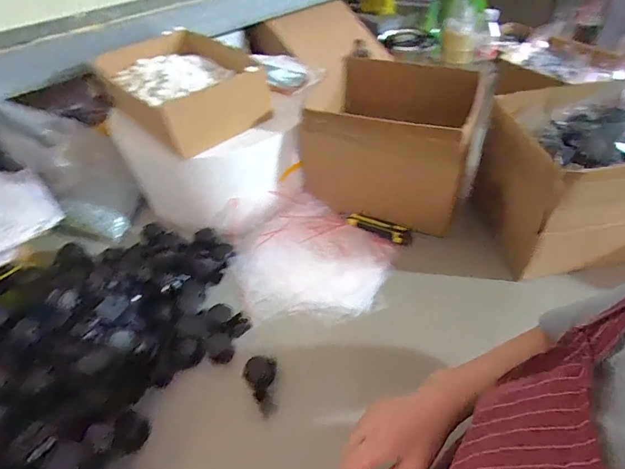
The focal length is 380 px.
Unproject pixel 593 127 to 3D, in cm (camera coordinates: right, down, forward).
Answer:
(47.3, -18.1, 59.7)

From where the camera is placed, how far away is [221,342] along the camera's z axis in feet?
2.12

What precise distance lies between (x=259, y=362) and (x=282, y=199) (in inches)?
13.56

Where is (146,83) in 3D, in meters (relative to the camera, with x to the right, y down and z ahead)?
(-0.310, -0.285, 0.757)

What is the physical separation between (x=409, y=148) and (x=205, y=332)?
46.3 centimetres

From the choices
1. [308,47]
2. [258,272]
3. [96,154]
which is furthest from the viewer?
[308,47]

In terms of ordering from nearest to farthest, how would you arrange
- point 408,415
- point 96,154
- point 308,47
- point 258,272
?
point 408,415 < point 258,272 < point 96,154 < point 308,47

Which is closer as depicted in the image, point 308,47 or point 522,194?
point 522,194

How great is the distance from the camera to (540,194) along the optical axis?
0.61m

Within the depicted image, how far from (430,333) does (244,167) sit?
18.37 inches

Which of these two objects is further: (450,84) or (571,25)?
(571,25)

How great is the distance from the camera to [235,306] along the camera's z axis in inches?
26.93

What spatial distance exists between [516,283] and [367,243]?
286 mm

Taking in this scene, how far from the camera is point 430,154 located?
0.63 m

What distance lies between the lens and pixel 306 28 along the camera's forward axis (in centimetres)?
107.1

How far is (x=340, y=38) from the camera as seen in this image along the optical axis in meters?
1.11

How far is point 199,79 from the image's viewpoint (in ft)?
2.58

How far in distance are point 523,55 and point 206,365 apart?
120.7 centimetres

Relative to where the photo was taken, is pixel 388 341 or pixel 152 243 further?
pixel 152 243

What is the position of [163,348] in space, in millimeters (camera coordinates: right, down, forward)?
(-231, 178, 625)

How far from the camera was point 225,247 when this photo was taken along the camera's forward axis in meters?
0.80

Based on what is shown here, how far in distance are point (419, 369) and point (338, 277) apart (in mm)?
225

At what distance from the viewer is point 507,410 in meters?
0.28
